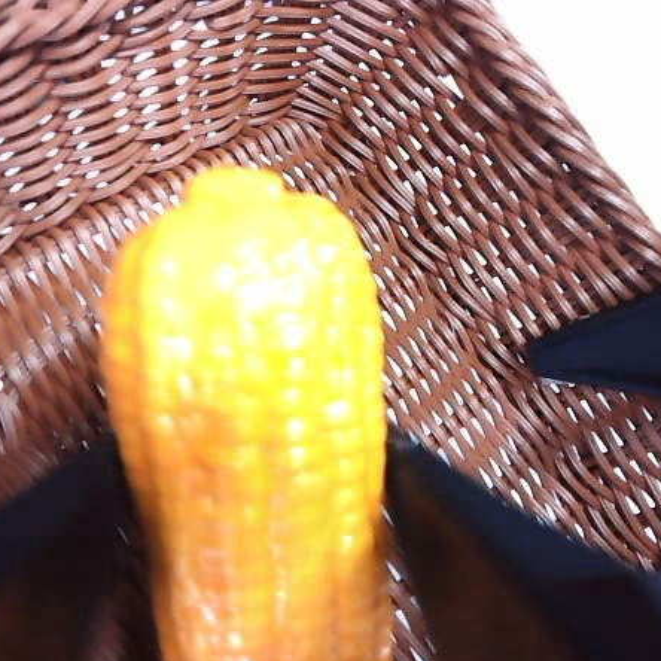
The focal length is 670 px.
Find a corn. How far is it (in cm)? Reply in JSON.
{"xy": [241, 343], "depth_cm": 10.0}
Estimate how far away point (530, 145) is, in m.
0.220
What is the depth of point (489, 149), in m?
0.228
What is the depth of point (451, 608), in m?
0.101
